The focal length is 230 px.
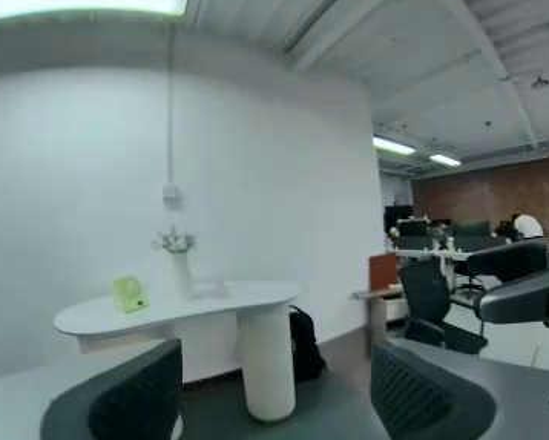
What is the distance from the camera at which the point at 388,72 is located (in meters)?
2.356

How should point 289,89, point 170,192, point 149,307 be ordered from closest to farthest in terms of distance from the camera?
1. point 149,307
2. point 170,192
3. point 289,89

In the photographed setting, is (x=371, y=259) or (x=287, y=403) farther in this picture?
(x=371, y=259)

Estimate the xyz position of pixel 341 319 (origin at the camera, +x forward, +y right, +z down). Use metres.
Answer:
(2.021, 0.628, 0.938)

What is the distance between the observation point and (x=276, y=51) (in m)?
1.950

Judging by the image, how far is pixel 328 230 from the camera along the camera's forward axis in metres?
2.036

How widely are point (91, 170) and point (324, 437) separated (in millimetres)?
2072

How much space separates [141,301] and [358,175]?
2.164 metres

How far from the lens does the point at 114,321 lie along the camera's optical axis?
2.692 ft

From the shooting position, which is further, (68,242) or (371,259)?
(371,259)

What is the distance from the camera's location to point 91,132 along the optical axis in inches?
47.68

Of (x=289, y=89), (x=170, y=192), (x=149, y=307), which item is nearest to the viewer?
(x=149, y=307)

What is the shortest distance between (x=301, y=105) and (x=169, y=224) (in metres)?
1.556

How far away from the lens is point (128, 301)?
3.087 ft

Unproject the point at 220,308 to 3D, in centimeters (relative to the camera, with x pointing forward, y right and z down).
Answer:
(96.4, -24.1, 39.2)

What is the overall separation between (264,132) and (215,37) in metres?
0.959

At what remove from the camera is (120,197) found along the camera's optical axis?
1.290 m

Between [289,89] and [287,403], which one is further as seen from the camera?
[289,89]

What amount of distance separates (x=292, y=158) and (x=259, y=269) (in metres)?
0.948

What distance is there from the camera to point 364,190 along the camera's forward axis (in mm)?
2318

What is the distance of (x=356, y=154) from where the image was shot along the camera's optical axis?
2.315 metres

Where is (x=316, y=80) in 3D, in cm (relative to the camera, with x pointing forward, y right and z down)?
(215.2, 42.5, -142.8)

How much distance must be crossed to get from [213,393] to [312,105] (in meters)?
2.548
